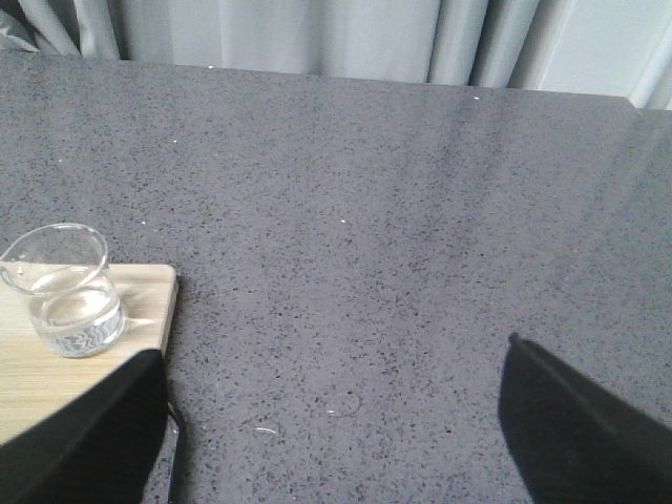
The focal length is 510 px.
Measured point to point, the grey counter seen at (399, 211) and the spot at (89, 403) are 36 centimetres apart.
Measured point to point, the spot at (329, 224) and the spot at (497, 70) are 33 centimetres apart.
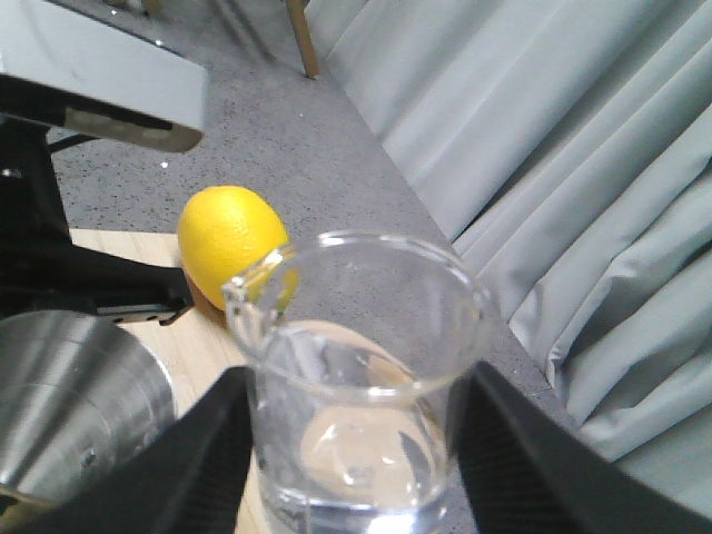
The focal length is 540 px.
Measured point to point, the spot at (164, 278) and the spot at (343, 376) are 12 centimetres apart.
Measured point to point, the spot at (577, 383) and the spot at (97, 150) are 49 centimetres apart.
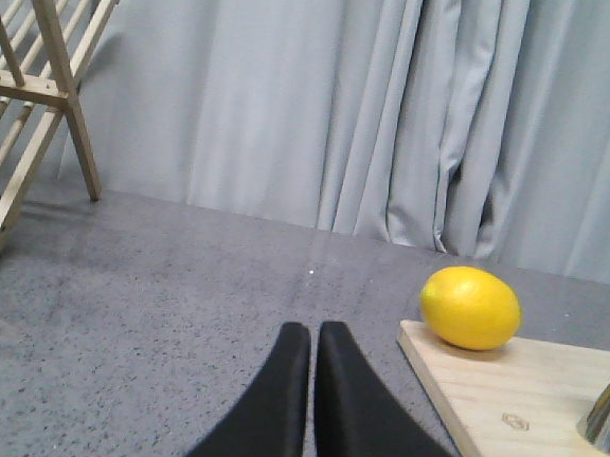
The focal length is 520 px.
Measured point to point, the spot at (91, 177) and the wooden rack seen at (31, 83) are 16 centimetres apart.
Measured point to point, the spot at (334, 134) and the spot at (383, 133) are 8 centimetres apart.
